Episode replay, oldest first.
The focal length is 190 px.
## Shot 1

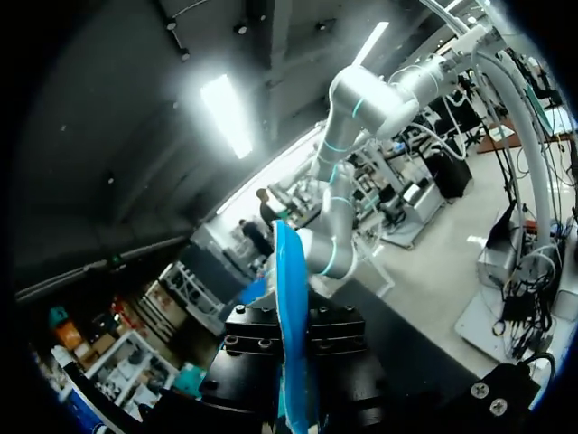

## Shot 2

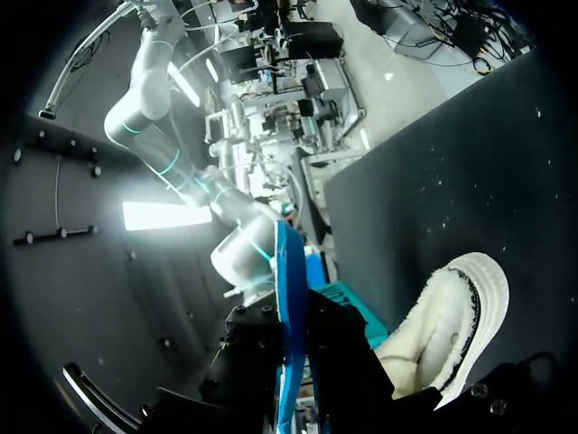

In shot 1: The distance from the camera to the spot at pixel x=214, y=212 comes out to 482 centimetres.
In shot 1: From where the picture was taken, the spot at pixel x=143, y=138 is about 176 centimetres away.
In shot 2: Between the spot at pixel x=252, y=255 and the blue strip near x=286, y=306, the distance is 29 centimetres.
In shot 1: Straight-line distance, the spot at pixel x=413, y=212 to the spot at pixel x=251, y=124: 311 centimetres.
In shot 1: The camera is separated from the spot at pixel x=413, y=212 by 169 centimetres.
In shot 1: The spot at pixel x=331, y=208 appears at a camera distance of 53 centimetres.
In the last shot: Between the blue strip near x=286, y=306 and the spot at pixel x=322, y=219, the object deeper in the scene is the spot at pixel x=322, y=219.
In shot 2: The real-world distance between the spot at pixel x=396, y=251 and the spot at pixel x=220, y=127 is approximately 206 centimetres.
